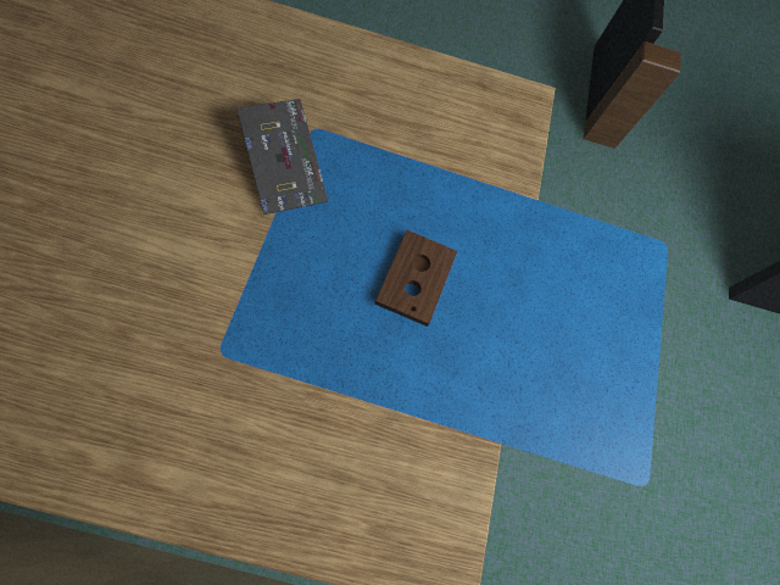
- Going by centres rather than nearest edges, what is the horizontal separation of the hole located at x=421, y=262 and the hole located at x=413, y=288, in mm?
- about 43 millimetres
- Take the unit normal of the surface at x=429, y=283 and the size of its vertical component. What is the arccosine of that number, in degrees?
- about 0°
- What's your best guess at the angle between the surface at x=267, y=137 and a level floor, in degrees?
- about 12°
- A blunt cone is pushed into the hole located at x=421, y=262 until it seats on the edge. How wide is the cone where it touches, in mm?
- about 29 millimetres
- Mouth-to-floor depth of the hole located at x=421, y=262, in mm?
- about 10 millimetres
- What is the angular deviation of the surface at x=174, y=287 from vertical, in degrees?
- about 90°
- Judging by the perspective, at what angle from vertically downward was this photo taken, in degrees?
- about 24°
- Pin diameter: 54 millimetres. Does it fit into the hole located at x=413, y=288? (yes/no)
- no
